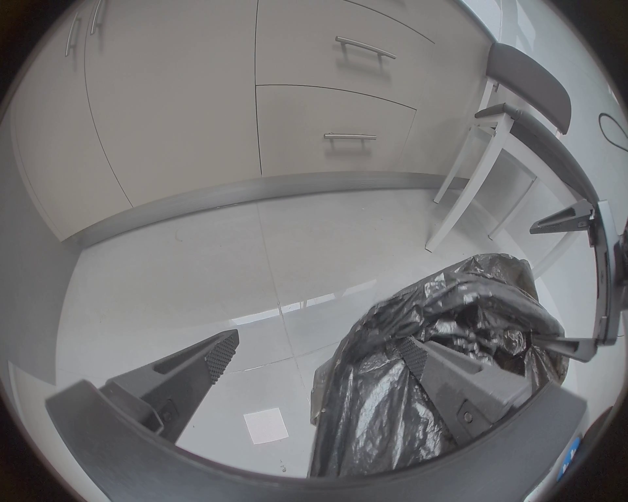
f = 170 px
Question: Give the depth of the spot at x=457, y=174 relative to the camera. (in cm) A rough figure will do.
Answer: 62 cm

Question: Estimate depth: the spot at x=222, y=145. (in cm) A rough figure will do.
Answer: 31 cm

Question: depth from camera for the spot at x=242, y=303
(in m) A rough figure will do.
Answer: 0.32 m

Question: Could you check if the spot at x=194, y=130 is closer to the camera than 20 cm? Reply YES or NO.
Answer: NO

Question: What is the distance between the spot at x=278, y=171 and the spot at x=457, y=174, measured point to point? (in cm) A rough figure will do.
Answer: 83 cm

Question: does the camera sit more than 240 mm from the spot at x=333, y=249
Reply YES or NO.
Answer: YES

